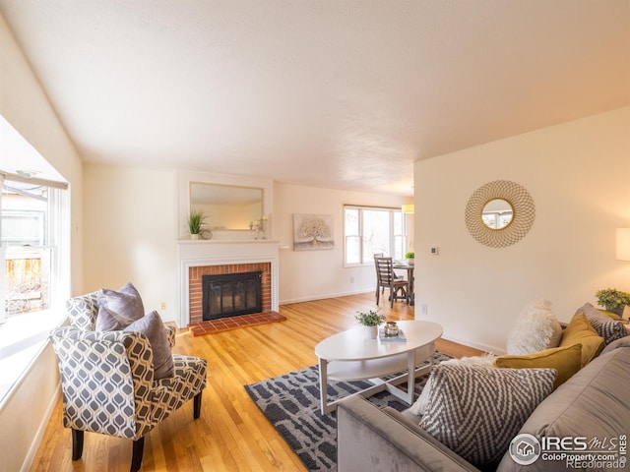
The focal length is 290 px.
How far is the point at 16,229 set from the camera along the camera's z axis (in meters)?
2.35

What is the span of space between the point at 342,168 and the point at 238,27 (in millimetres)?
3104

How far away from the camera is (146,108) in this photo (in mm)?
2316

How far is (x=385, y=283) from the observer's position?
5.66m

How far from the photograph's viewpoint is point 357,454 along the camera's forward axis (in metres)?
1.07

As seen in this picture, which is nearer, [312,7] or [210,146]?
[312,7]

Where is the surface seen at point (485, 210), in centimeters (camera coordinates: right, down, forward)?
(197, -29, 331)

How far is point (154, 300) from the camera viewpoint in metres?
4.43

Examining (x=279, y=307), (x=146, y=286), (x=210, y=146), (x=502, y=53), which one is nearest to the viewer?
(x=502, y=53)

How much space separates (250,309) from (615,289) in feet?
14.7

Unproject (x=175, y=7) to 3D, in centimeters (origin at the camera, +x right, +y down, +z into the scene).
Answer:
(-62, -102, 129)

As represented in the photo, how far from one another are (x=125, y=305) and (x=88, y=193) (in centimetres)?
266

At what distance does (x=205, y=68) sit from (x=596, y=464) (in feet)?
7.62

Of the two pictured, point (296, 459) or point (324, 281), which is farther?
point (324, 281)

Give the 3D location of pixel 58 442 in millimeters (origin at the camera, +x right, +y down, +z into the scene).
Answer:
(-1701, 1374, 1906)

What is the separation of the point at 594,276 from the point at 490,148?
1.60 m

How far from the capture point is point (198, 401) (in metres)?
2.13

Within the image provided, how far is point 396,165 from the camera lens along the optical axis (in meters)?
4.25

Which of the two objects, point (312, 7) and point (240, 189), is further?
point (240, 189)

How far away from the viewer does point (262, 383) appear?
8.66 feet

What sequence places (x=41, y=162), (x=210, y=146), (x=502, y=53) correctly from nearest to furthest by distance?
(x=502, y=53), (x=41, y=162), (x=210, y=146)

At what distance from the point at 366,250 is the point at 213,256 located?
3729 mm

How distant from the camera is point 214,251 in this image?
15.0 feet
